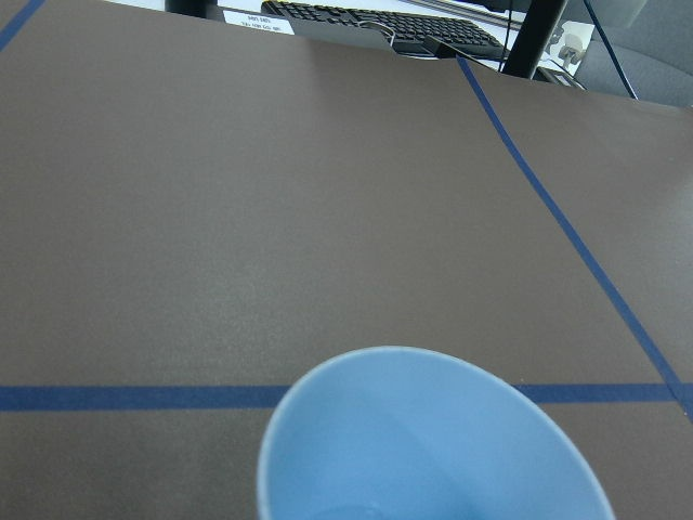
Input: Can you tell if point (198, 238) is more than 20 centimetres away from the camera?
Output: yes
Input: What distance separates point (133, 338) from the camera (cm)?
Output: 20.8 centimetres from the camera.
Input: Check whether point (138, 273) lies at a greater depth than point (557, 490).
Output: yes
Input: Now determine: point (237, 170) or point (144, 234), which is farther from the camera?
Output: I think point (237, 170).
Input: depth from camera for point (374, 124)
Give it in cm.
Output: The camera is 39.7 centimetres from point (374, 124).
